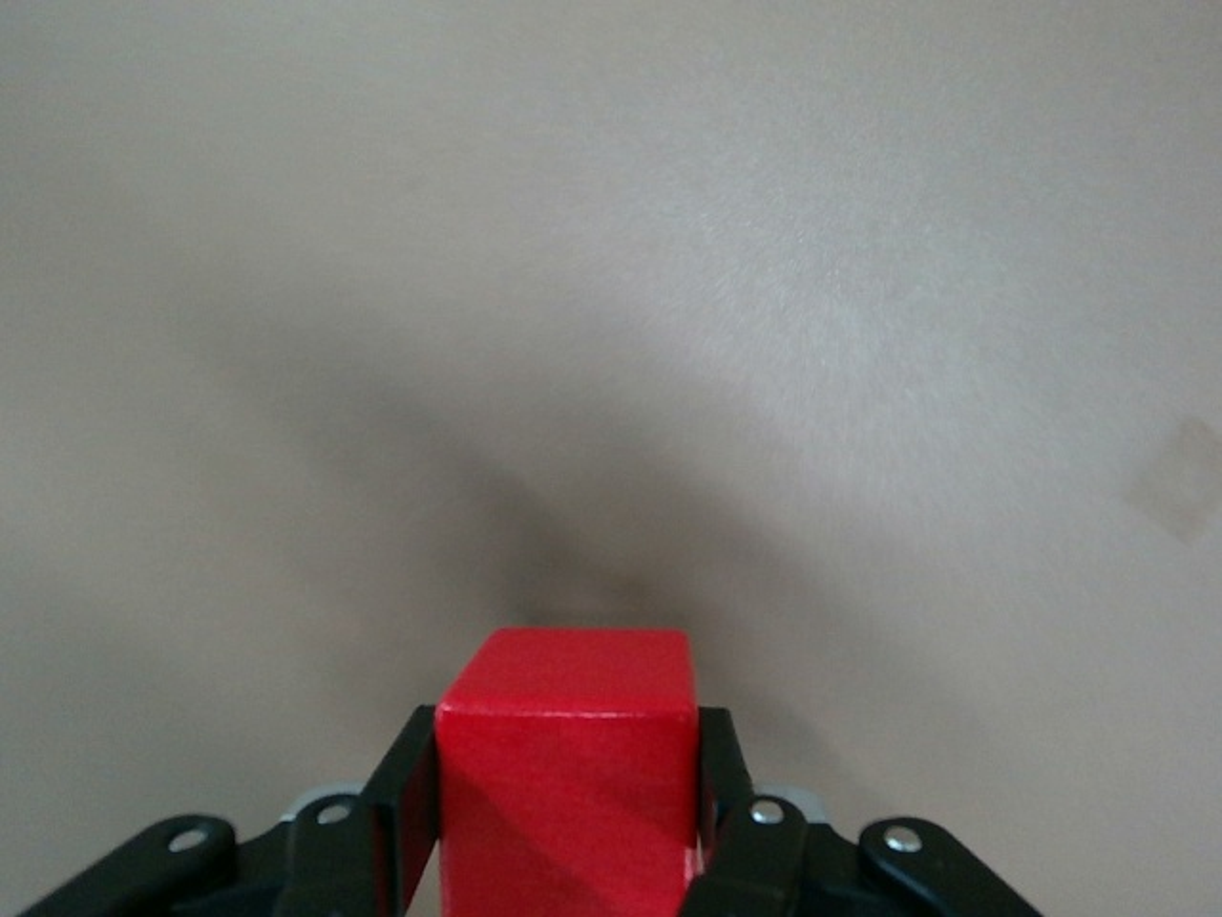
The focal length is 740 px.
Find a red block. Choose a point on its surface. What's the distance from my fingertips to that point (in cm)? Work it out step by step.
Where the fingertips would meet: pixel (570, 746), depth ≈ 16.4 cm
Red block: pixel (566, 726), depth ≈ 13.4 cm
Forward = object depth - fingertip depth = 13.4 - 16.4 = -3.0 cm
Right of the fingertips ≈ 0.1 cm
Down from the fingertips ≈ -1.5 cm
Total distance = √(forward² + right² + down²) = √((-3.0)² + 0.1² + (-1.5)²) = 3.4 cm
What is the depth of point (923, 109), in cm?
19.7
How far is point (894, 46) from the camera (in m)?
0.195
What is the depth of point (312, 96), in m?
0.214
